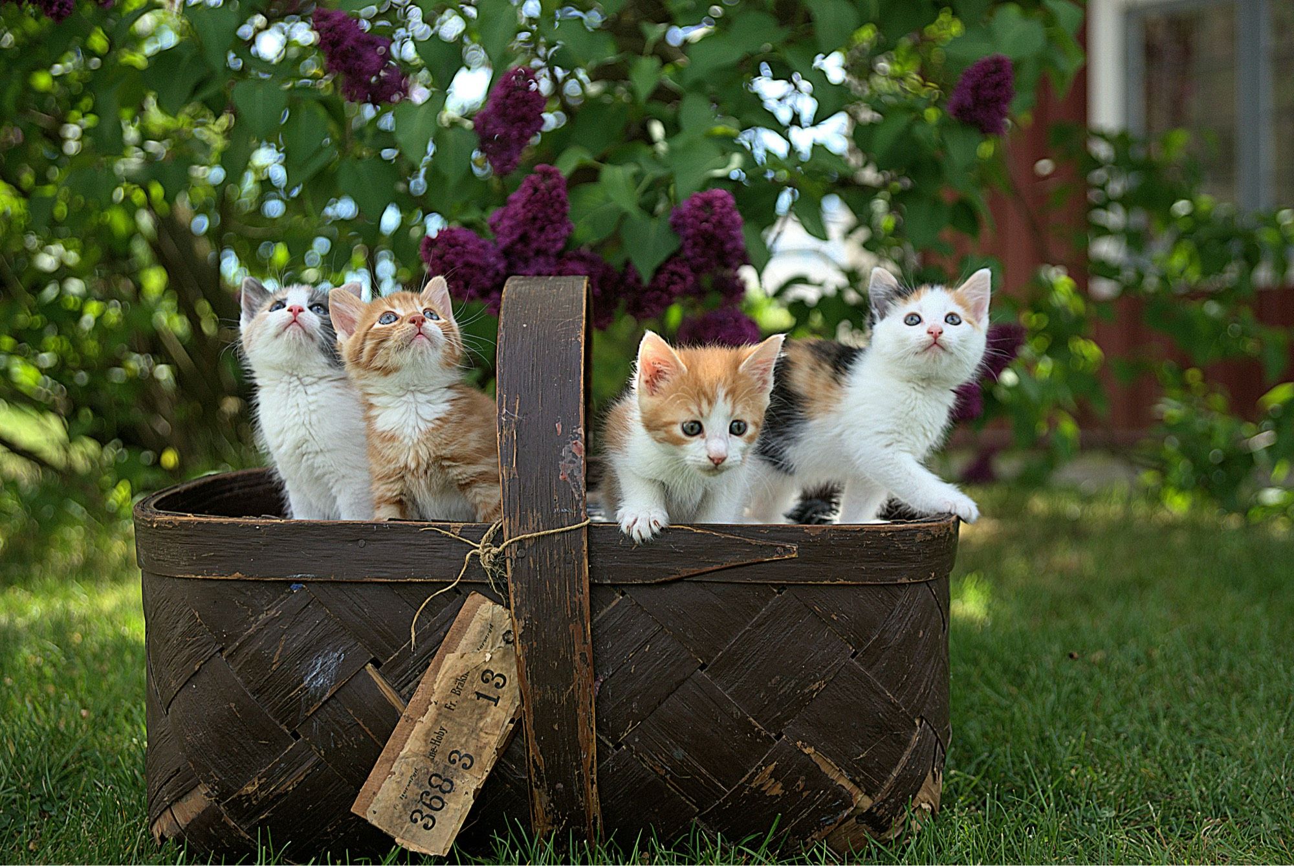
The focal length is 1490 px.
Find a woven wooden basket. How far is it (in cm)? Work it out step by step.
Position in the image: (594, 634)
Endpoints: (147, 634), (943, 666)
Apparent span = sqrt((943 - 147)^2 + (666 - 634)^2) = 797 px
Physical span: about 38.7 cm
Depth = focal length * physical span / apparent span = 1490 * 38.7 / 797 = 72.4 cm
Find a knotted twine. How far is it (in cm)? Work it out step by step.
Position in the image: (484, 556)
Endpoints: (409, 622), (587, 518)
Apparent span = sqrt((587 - 409)^2 + (622 - 518)^2) = 206 px
Physical span: about 9.8 cm
Depth = focal length * physical span / apparent span = 1490 * 9.8 / 206 = 70.9 cm
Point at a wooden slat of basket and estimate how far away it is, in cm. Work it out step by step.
Position in the image: (608, 554)
Endpoints: (136, 541), (951, 554)
Apparent span = sqrt((951 - 136)^2 + (554 - 541)^2) = 815 px
Physical span: about 39.1 cm
Depth = focal length * physical span / apparent span = 1490 * 39.1 / 815 = 71.5 cm
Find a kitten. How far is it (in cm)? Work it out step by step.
Position in the image: (875, 405)
Endpoints: (774, 521), (986, 270)
Apparent span = sqrt((986 - 774)^2 + (521 - 270)^2) = 329 px
Physical span: about 18.0 cm
Depth = focal length * physical span / apparent span = 1490 * 18.0 / 329 = 81.5 cm
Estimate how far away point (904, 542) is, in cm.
72.0
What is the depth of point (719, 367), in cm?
73.3
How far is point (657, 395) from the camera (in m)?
0.733
